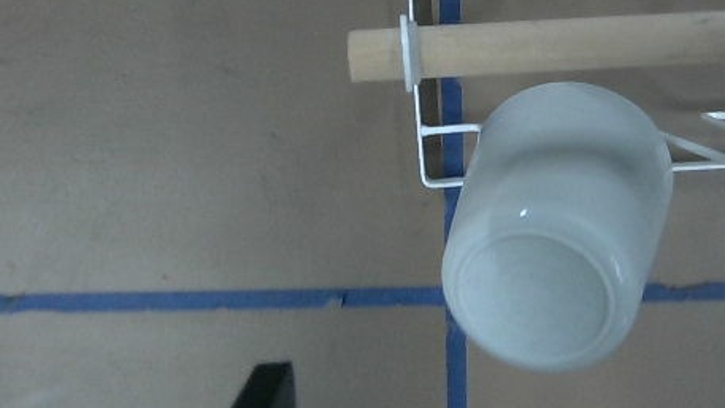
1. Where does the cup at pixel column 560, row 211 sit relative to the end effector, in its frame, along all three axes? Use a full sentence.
My fingers reach the cup at pixel column 560, row 211 once I move 1.7 cm to the right, 2.2 cm up and 5.5 cm forward.
